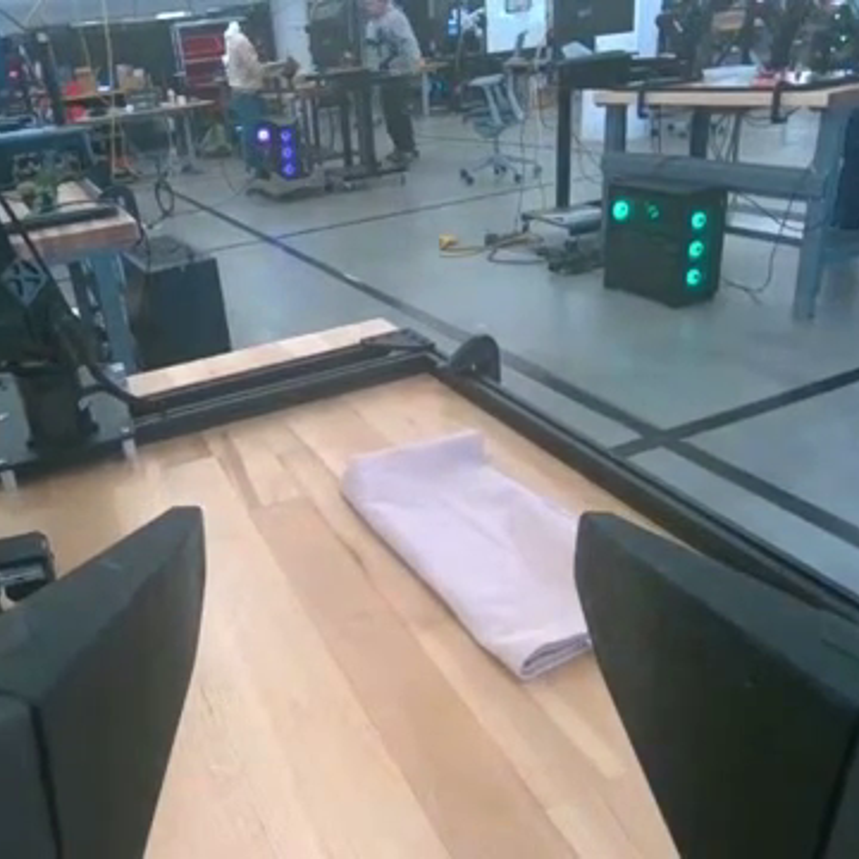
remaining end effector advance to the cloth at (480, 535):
35 centimeters
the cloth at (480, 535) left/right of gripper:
Right
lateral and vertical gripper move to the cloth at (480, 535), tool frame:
Right 9 centimeters and down 19 centimeters
